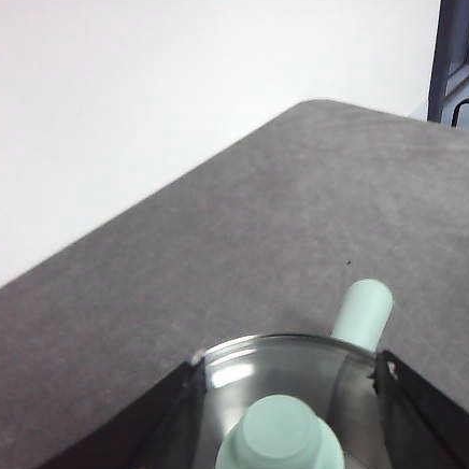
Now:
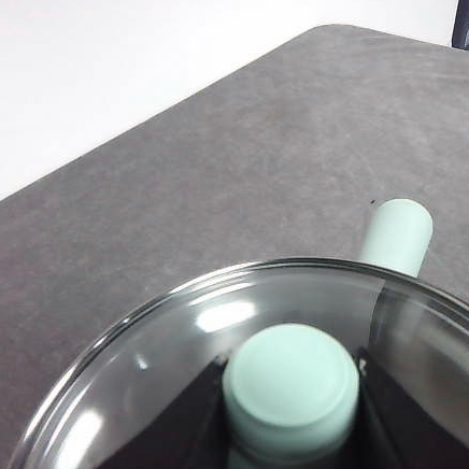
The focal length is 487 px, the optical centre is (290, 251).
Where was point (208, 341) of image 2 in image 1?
[213, 391]
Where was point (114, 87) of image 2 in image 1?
[127, 168]
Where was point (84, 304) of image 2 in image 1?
[106, 359]
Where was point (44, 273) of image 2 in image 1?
[71, 333]
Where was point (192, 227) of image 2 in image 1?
[195, 289]
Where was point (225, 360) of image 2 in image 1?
moved
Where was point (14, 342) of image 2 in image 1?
[49, 393]
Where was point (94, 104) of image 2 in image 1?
[110, 183]
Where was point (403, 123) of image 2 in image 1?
[376, 190]
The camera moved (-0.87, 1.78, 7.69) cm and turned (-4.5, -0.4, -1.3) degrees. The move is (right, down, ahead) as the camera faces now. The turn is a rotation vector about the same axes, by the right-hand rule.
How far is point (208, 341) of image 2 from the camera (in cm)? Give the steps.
In image 1: (213, 391)
Lens distortion: small
Corrected for the turn = (213, 391) rotated by (4.5, 0.4, 1.3) degrees = (215, 349)
Disparity in y = 349 - 341 = 8 px, too small to triangulate
Estimated depth ~ 18.3 cm
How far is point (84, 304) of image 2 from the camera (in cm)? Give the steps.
In image 1: (106, 359)
Lens distortion: small
Corrected for the turn = (106, 359) rotated by (4.5, 0.4, 1.3) degrees = (110, 315)
Disparity in x = 110 - 84 = 26 px
Pixels from centre = 110 - 290 = -180 px
Depth = (focal length * move right - pixels from centre * move ahead) / disparity = (487 * (-0.87) - (-180) * 7.69) / 26 = (-423.69 - (-1384.2)) / 26 = 960.51 / 26 = 36.9 cm
